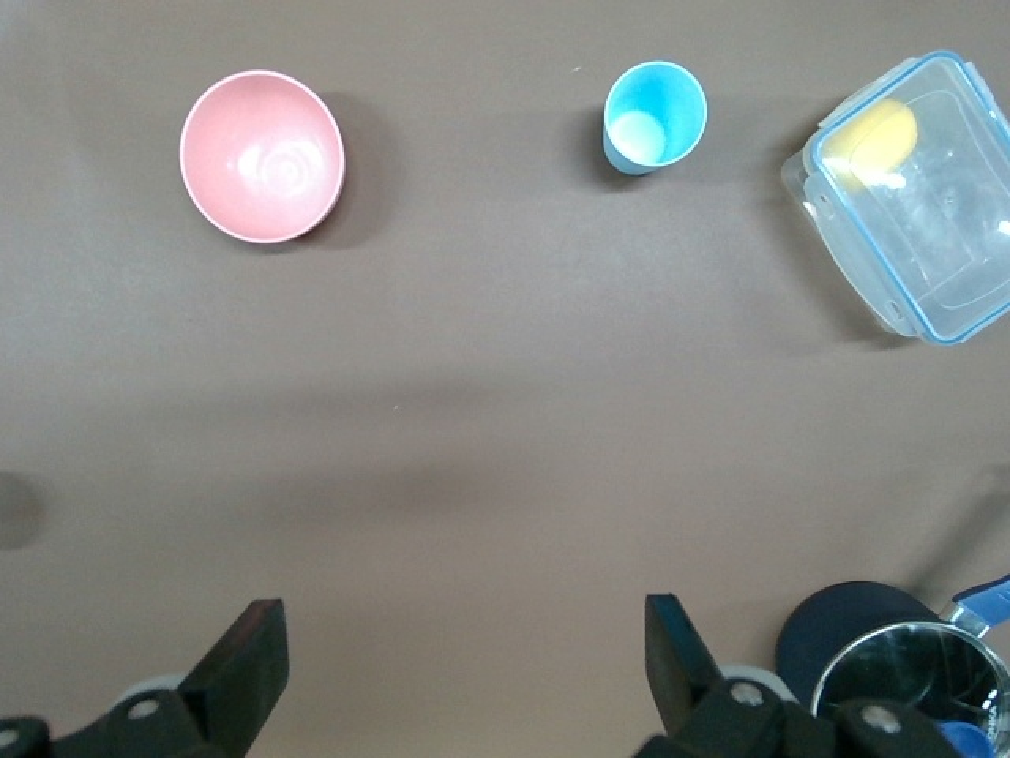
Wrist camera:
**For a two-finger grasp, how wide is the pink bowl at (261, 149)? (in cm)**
roughly 13 centimeters

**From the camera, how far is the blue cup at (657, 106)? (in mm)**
roughly 507 millimeters

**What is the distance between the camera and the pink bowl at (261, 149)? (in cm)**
roughly 53 centimeters

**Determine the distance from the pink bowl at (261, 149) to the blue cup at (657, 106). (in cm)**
roughly 34 centimeters

